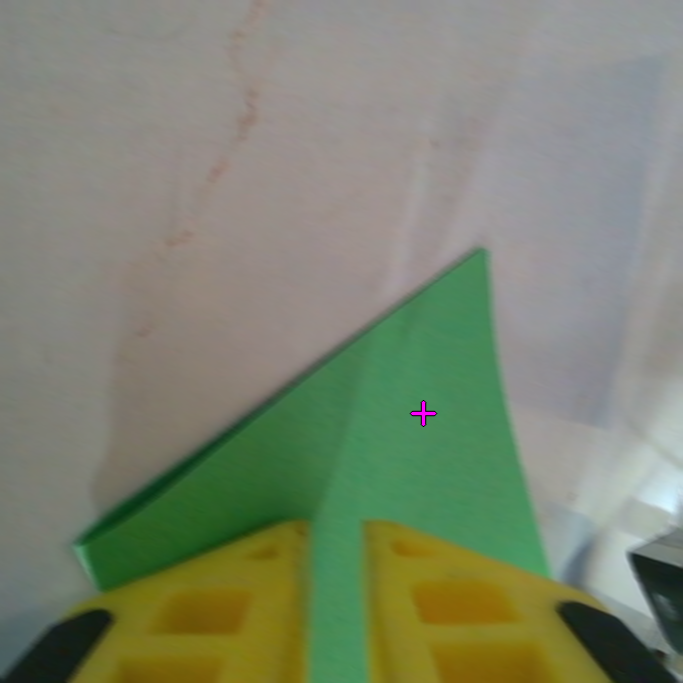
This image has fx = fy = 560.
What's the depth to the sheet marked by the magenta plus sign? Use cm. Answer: 12 centimeters or so.
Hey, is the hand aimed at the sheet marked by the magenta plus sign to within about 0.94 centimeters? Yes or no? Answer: No
